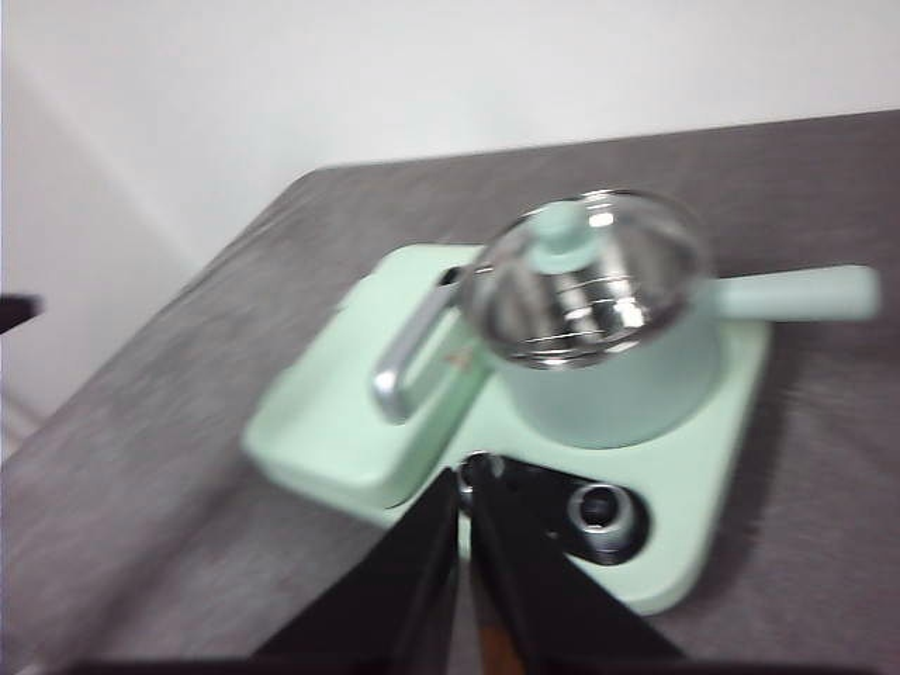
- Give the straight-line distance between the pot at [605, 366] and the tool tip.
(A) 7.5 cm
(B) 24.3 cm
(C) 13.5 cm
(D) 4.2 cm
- B
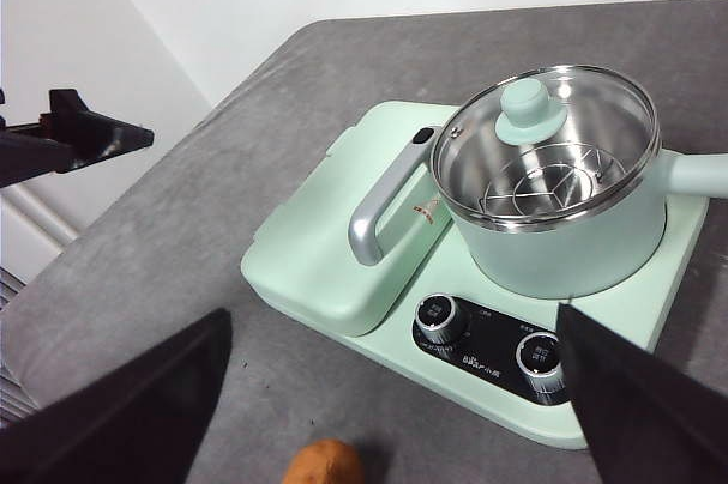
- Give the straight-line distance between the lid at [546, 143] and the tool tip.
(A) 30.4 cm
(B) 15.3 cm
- A
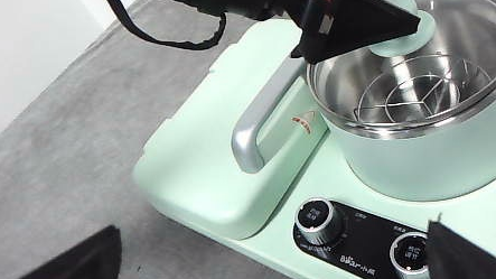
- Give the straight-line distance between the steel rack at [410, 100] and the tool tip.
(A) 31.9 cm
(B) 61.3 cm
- A
